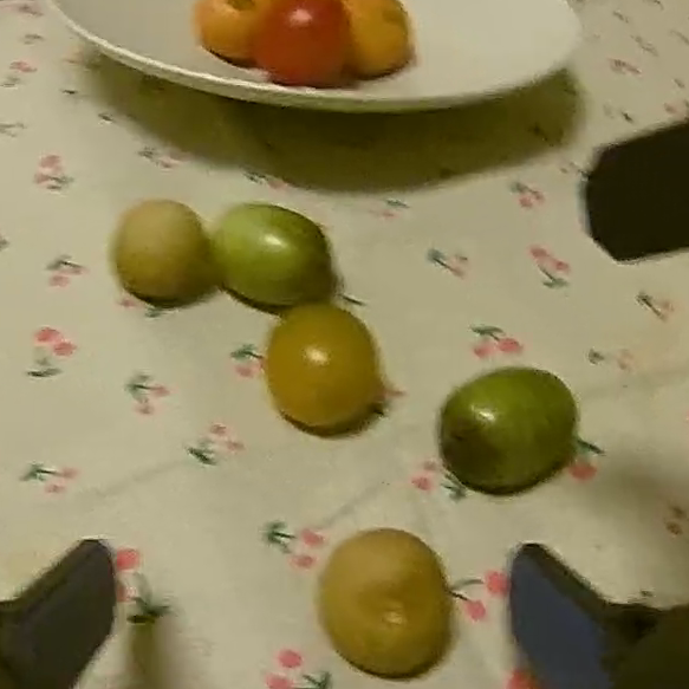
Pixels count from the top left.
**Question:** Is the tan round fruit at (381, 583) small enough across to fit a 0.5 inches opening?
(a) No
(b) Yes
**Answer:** a

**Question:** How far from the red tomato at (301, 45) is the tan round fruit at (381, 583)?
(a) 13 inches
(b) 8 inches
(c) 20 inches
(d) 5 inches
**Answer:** b

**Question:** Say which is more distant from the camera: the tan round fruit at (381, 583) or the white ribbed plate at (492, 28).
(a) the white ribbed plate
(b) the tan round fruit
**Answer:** a

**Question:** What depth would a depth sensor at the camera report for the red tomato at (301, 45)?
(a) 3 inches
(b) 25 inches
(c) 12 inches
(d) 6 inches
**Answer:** c

